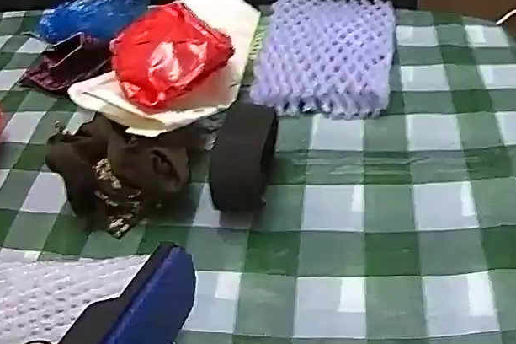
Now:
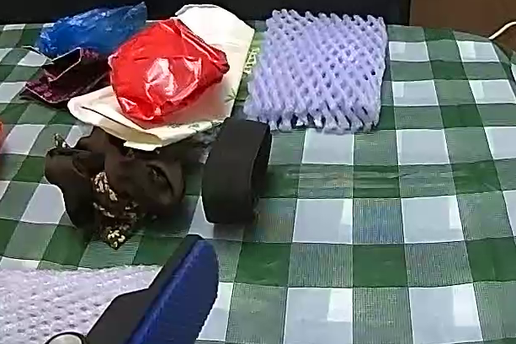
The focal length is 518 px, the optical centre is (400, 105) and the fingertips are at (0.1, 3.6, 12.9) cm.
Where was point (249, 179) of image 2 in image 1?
[257, 165]
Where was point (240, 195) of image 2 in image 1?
[247, 181]
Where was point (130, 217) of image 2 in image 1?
[134, 206]
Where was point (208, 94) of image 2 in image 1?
[213, 78]
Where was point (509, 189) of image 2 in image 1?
out of view
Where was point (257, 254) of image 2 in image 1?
[265, 242]
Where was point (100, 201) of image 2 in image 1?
[102, 189]
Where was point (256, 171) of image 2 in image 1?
[264, 157]
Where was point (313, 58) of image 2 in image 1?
[321, 42]
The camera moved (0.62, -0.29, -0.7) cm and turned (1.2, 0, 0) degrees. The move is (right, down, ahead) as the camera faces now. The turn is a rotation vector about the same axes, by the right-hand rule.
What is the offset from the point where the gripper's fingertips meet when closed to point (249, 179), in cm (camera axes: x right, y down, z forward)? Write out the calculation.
Same point in image 1: (257, 165)
Lens distortion: small
With the camera's turn undone = (257, 165) rotated by (-1.2, 0, 0) degrees = (257, 176)
Parallax in x = 257 - 249 = 8 px, too small to triangulate
Depth ~ 24.1 cm
Right of the camera ~ -7.3 cm
Down from the camera ~ 3.5 cm
From the fingertips = (right, down, depth) - fingertips = (-7.3, 3.5, 24.1) - (0.1, 3.6, 12.9) = (-7.4, -0.1, 11.2) cm
Between the fingers? no
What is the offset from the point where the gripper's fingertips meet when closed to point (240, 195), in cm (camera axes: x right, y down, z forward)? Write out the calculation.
Same point in image 1: (247, 181)
Lens distortion: small
With the camera's turn undone = (247, 181) rotated by (-1.2, 0, 0) degrees = (246, 192)
Parallax in x = 246 - 240 = 6 px, too small to triangulate
Depth ~ 23.9 cm
Right of the camera ~ -7.7 cm
Down from the camera ~ 4.3 cm
From the fingertips = (right, down, depth) - fingertips = (-7.7, 4.3, 23.9) - (0.1, 3.6, 12.9) = (-7.8, 0.7, 11.0) cm
Between the fingers? no
